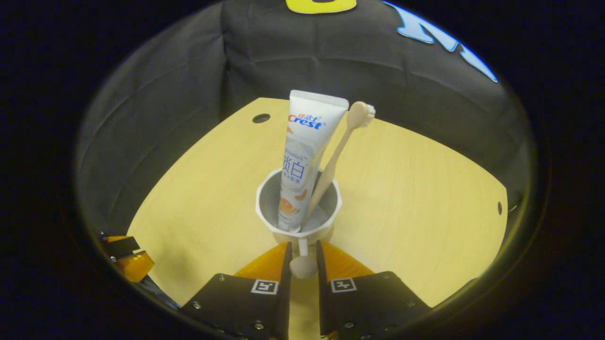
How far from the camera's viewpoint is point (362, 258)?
0.168 meters

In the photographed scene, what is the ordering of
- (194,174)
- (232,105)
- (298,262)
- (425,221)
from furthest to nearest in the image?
1. (232,105)
2. (194,174)
3. (425,221)
4. (298,262)

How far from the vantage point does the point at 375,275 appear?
6.6cm

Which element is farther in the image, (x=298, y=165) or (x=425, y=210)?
(x=425, y=210)

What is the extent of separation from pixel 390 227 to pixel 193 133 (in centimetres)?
84.0

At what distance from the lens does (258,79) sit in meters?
0.504

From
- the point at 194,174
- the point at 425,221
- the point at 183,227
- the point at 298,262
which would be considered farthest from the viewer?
the point at 194,174

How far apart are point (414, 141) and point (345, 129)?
18.9cm

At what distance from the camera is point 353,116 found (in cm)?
9.2

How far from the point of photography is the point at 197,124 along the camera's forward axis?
1.899 ft

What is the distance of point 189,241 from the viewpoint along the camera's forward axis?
0.619 feet

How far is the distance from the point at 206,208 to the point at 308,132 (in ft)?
0.806

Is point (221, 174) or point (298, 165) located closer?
point (298, 165)

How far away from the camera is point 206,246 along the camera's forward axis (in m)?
0.185

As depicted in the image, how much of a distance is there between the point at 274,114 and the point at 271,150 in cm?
17.3

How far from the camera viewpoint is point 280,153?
303 millimetres

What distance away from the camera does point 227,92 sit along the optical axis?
609 millimetres

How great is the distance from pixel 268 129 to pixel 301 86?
9.85 inches

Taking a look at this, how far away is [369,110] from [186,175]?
1.261ft

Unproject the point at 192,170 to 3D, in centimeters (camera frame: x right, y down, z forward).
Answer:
(-26.6, -1.0, 29.6)

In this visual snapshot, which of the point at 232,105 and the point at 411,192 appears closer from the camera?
the point at 411,192

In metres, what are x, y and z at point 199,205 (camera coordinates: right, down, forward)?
(-0.200, 0.068, 0.237)

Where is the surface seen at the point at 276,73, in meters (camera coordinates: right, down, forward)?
(-0.101, -0.429, 0.448)
